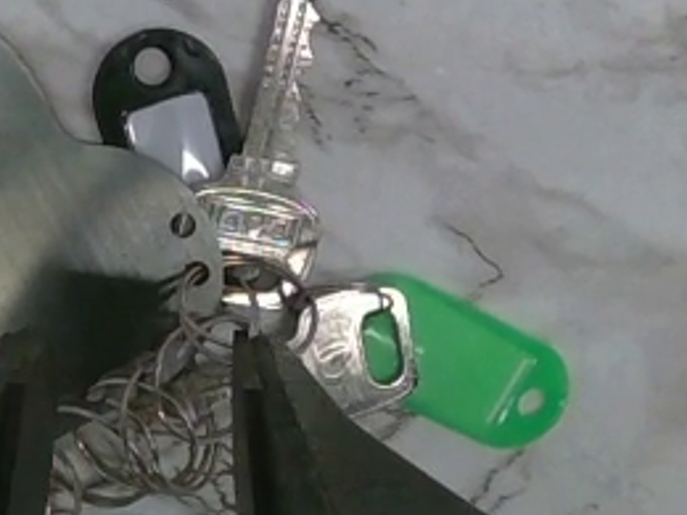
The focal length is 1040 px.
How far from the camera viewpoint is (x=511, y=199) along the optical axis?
0.190 meters

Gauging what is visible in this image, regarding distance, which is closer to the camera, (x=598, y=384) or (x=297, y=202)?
(x=297, y=202)

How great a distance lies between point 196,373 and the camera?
18.1 cm

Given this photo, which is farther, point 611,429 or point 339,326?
point 611,429

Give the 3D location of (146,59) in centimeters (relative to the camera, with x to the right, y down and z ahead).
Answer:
(-3.2, -3.2, 16.6)

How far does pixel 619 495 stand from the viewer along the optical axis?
0.213 metres

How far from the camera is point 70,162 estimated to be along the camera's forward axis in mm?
167

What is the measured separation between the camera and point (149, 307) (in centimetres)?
17.6

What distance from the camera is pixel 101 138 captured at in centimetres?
16.8

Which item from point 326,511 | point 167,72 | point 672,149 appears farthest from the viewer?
point 672,149

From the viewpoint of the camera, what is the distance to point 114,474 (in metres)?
0.184

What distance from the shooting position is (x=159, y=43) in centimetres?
16.5

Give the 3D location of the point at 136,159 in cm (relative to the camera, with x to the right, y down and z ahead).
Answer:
(-3.5, -1.6, 17.0)

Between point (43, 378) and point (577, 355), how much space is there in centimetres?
10.2

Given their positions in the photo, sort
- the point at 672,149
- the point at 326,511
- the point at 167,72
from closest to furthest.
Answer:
the point at 326,511 < the point at 167,72 < the point at 672,149

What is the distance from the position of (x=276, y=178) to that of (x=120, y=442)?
5.5cm

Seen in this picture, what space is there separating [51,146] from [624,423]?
121mm

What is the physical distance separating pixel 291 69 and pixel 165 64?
0.021 m

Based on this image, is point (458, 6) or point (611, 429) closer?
point (458, 6)

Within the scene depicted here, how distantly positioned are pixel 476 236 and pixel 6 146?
8.4cm

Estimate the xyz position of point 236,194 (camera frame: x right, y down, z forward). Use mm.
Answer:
(-18, -11, 176)

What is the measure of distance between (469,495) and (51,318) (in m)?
0.087

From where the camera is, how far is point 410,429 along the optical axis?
19.7 cm
